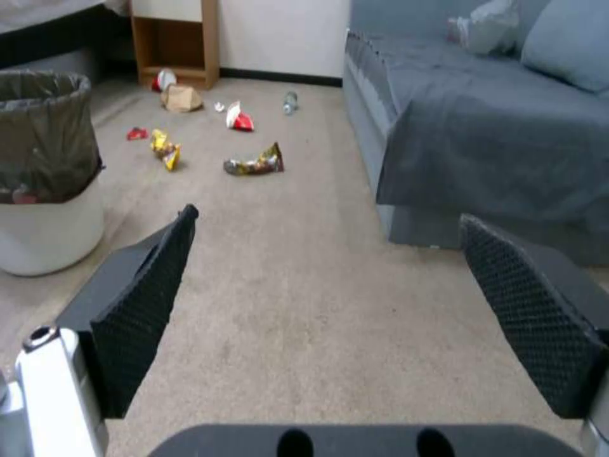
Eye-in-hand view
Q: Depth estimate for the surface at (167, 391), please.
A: Somewhere near 45.3 cm.
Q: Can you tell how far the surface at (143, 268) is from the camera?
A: Roughly 8.9 cm.
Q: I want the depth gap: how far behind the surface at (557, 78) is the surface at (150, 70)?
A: 80.8 cm.
